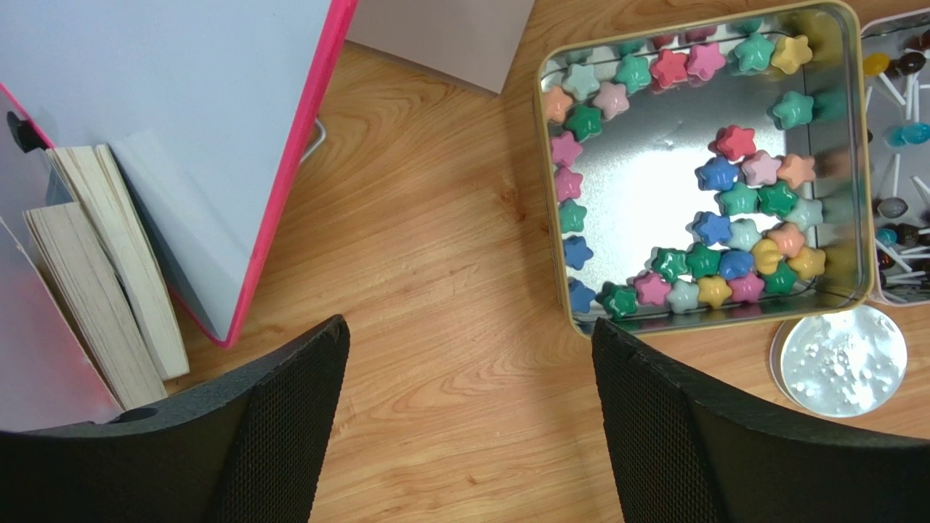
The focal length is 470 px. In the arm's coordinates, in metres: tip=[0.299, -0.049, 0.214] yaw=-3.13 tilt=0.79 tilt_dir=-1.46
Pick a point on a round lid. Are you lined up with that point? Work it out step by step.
Round lid: at (838, 351)
Going straight down, the gripper lands at: (499, 266)
Gap right in the image ≈ 0.240 m
Gap up in the image ≈ -0.055 m
Image right, in the arm's axes = (cos(yaw), sin(yaw)) = (cos(-3.13), sin(-3.13)) = (-1.000, -0.012)
Image up, in the arm's axes = (-sin(yaw), cos(yaw)) = (0.012, -1.000)
Move = gap right * image right + gap up * image up = 0.240 * (-1.000, -0.012) + (-0.055) * (0.012, -1.000) = (-0.241, 0.052) m
Target = tip + move = (0.299, -0.049) + (-0.241, 0.052) = (0.058, 0.003) m
Distance to move = sqrt((-0.241)^2 + 0.052^2) = 0.247 m
Lined up (within 0.02 m)? 0.247 >= 0.02, so no
